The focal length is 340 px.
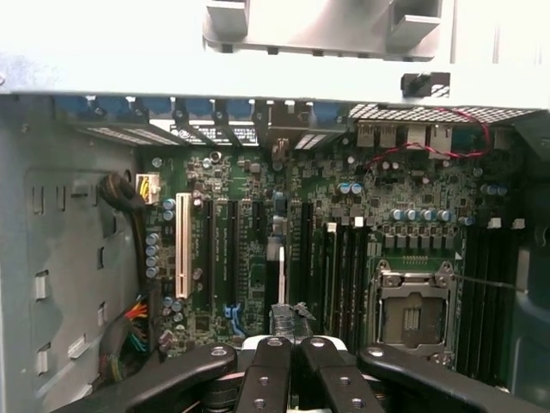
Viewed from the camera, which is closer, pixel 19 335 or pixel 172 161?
pixel 19 335

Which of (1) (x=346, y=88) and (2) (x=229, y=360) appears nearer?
(2) (x=229, y=360)

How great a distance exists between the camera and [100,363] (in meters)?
0.223

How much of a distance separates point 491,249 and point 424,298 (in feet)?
0.233

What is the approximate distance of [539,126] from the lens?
0.216 metres

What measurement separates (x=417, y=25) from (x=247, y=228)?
0.209m

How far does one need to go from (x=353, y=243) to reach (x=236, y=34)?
20.3 cm

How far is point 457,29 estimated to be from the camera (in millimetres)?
296

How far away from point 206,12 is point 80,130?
0.539 ft

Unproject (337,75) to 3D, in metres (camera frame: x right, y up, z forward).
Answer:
(0.024, 0.053, 0.131)

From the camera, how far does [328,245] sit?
0.904ft

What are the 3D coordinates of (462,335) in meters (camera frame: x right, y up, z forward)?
(0.167, -0.111, 0.296)

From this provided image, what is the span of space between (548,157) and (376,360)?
0.230 metres

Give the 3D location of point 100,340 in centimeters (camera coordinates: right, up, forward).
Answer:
(-11.8, -8.8, 22.7)

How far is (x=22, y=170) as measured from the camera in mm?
152

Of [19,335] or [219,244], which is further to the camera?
[219,244]

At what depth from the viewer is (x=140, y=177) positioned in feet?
0.850

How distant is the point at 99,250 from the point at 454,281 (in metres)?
0.283

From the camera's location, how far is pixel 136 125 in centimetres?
17.3

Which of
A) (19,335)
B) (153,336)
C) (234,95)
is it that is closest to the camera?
(234,95)

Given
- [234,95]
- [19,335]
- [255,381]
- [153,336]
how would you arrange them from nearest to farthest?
[255,381] < [234,95] < [19,335] < [153,336]

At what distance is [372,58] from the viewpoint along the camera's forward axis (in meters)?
0.299

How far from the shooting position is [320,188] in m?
0.285
